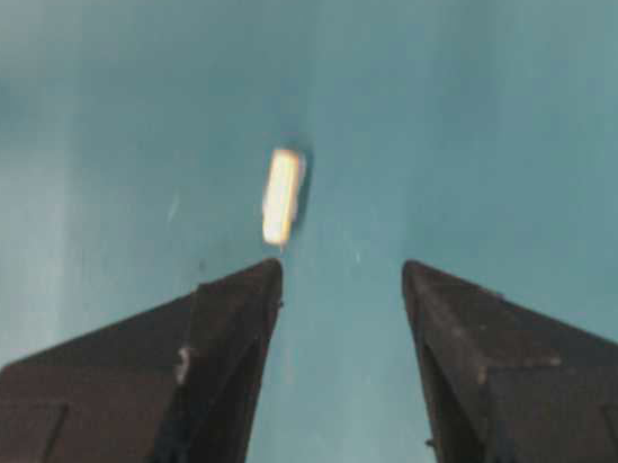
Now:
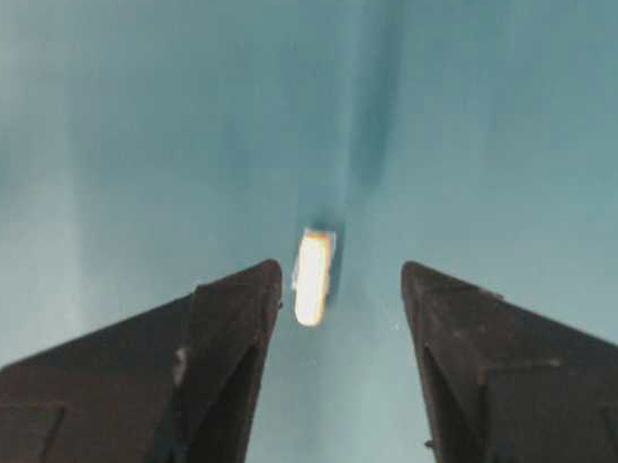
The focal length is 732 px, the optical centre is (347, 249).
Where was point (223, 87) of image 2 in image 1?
[211, 19]
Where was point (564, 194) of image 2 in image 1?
[520, 130]
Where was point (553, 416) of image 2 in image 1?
on the gripper
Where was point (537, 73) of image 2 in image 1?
[491, 17]
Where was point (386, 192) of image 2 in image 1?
[353, 121]
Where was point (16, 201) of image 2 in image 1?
[19, 115]
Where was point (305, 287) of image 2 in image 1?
[273, 205]
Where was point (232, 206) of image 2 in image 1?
[211, 129]
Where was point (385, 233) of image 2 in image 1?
[351, 162]
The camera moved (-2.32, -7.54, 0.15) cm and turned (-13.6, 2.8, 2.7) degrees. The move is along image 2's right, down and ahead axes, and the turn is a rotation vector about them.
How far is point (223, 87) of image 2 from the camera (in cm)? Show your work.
In image 1: (211, 19)
Lens distortion: small
With the camera's turn undone = (211, 19) rotated by (13.6, -2.8, -2.7) degrees = (139, -187)
Disparity in y = -187 - 87 = -274 px
Pixels from centre = -187 - 249 = -436 px
Depth = (focal length * move down - pixels from centre * move ahead) / disparity = (732 * (-7.54) - (-436) * 0.15) / (-274) = (-5519.28 - (-65.4)) / (-274) = -5453.88 / (-274) = 19.9 cm
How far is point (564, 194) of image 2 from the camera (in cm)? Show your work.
In image 1: (520, 130)
Lens distortion: small
With the camera's turn undone = (520, 130) rotated by (13.6, -2.8, -2.7) degrees = (483, -65)
Disparity in y = -65 - 194 = -259 px
Pixels from centre = -65 - 249 = -314 px
Depth = (focal length * move down - pixels from centre * move ahead) / disparity = (732 * (-7.54) - (-314) * 0.15) / (-259) = (-5519.28 - (-47.1)) / (-259) = -5472.18 / (-259) = 21.1 cm
